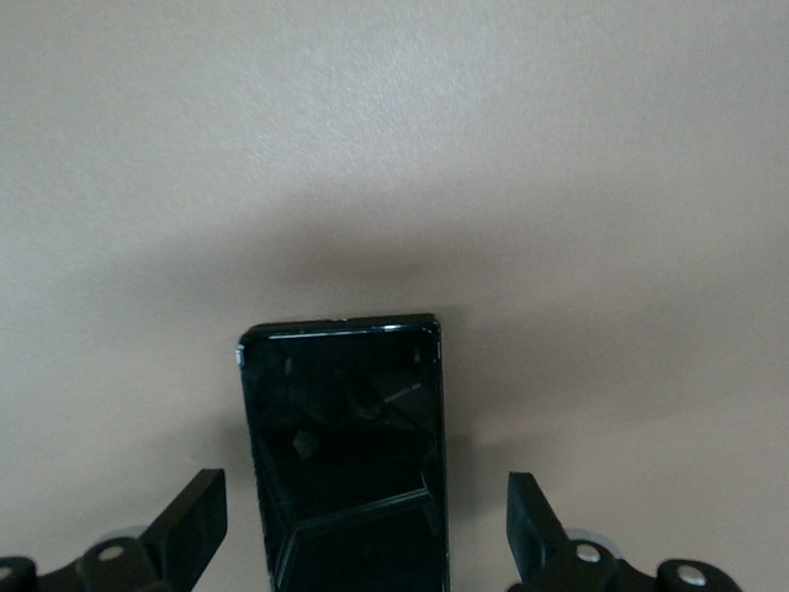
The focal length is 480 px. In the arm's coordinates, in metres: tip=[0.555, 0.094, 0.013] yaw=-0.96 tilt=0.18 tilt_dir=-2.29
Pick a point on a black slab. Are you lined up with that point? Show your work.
Black slab: at (347, 449)
Spot straight below the gripper: (368, 475)
Offset right in the image ≈ -0.008 m
Offset up in the image ≈ 0.010 m
Image right, in the arm's axes = (cos(yaw), sin(yaw)) = (cos(-0.96), sin(-0.96)) = (0.574, -0.819)
Image up, in the arm's axes = (-sin(yaw), cos(yaw)) = (0.819, 0.574)
Move = offset right × image right + offset up × image up = -0.008 × (0.574, -0.819) + 0.010 × (0.819, 0.574) = (0.004, 0.012) m
New position = tip + move = (0.555, 0.094) + (0.004, 0.012) = (0.559, 0.106) m
Length of the move = √(0.004² + 0.012²) = 0.013 m
Lined up (within 0.02 m)? 0.013 < 0.02, so yes
